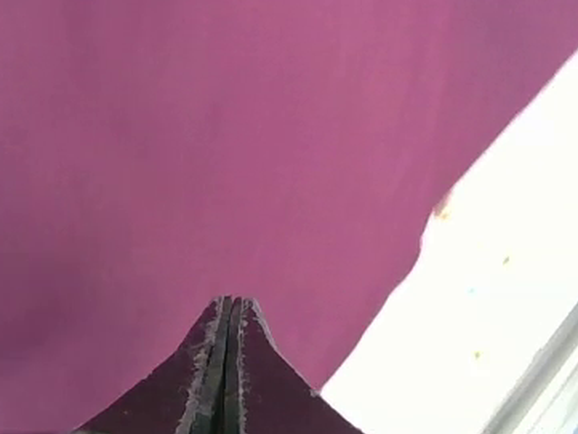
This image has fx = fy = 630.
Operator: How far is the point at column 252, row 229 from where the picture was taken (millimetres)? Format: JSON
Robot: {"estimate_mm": 253}
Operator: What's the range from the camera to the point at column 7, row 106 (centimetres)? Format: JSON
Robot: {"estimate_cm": 19}
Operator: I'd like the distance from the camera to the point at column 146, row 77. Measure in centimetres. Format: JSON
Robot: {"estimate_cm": 21}
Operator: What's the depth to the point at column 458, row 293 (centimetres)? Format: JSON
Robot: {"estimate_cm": 35}
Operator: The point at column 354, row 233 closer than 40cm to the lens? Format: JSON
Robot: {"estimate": true}
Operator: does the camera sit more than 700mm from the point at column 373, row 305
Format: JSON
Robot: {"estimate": false}
